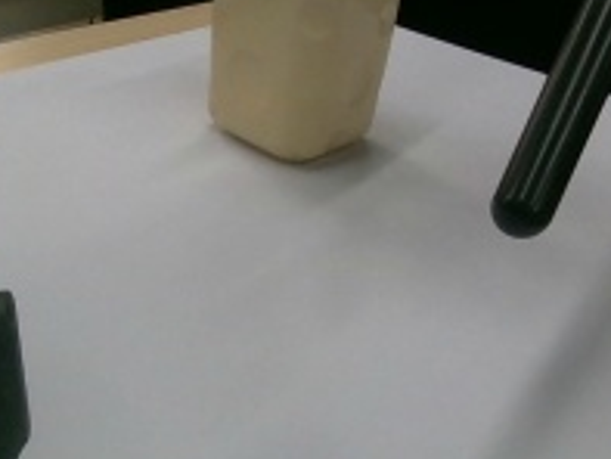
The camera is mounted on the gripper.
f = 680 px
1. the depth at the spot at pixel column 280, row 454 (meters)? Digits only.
0.214
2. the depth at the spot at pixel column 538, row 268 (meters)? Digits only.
0.333
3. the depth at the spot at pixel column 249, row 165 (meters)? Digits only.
0.375
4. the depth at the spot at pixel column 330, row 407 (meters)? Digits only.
0.234
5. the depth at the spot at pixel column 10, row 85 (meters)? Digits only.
0.419
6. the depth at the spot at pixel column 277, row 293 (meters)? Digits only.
0.284
